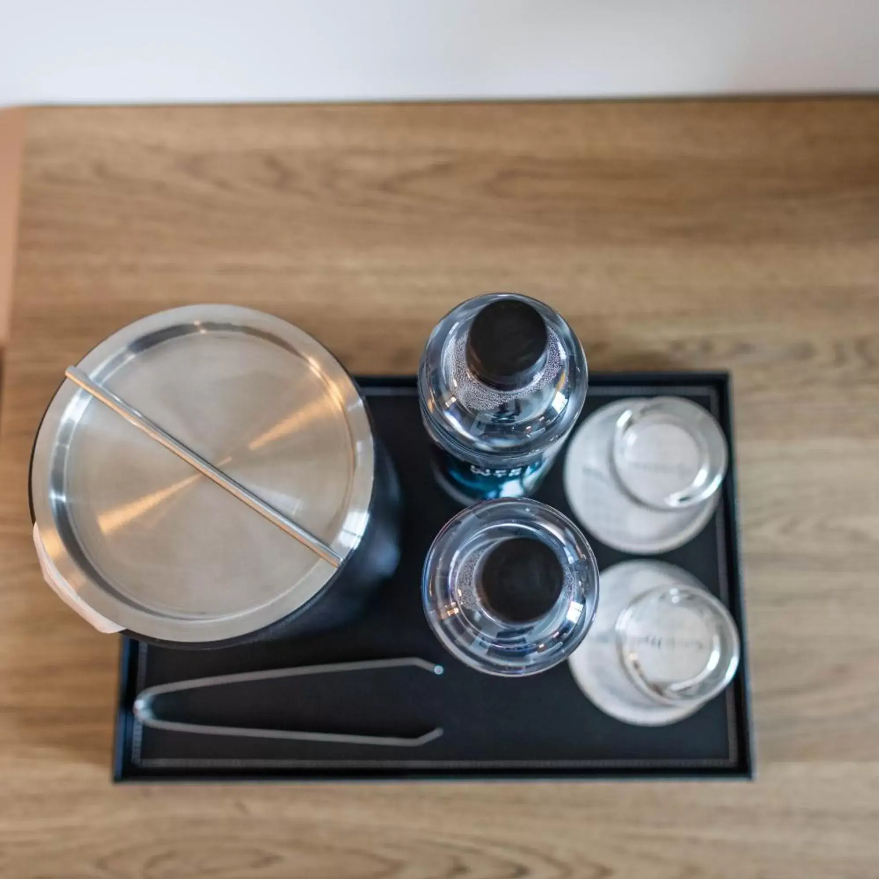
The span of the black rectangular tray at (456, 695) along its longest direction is 363 mm.
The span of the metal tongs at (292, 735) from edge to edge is 38 mm.
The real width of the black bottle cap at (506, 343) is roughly 34 mm.
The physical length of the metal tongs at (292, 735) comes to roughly 172 mm.
